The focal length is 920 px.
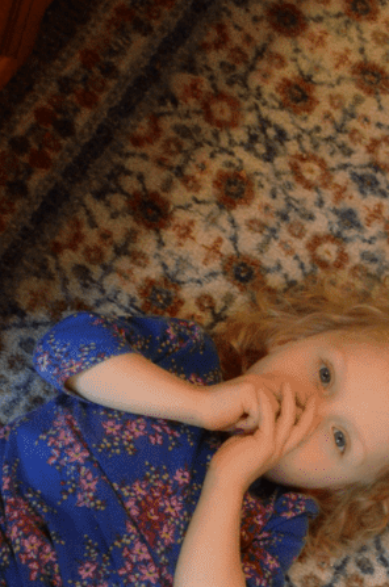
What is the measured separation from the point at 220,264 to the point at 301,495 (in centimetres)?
39

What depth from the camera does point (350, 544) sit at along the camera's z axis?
123cm

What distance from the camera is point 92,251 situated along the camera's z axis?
1300 mm

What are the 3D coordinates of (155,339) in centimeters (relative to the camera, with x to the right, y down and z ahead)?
(-5, 6, 111)

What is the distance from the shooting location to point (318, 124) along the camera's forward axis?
145cm

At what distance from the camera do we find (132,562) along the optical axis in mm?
985

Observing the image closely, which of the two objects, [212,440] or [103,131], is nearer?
[212,440]

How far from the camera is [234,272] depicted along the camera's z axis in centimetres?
134

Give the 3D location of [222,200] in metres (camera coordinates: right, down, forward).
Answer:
(0.04, -0.13, 1.37)

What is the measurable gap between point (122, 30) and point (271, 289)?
0.44 meters

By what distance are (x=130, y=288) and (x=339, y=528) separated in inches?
17.2

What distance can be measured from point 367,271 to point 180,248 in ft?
0.92

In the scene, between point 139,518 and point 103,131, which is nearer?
point 139,518

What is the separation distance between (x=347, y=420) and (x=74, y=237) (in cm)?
49

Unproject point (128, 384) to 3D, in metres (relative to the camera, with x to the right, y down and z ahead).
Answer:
(-0.07, 0.10, 0.99)

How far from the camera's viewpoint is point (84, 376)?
39.9 inches

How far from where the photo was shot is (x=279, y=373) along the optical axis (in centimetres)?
105

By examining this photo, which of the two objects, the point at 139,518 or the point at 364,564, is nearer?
the point at 139,518

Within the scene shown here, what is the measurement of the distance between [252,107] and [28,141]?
342 millimetres

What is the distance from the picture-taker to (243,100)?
1.43m

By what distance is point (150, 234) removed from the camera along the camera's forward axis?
1330 mm
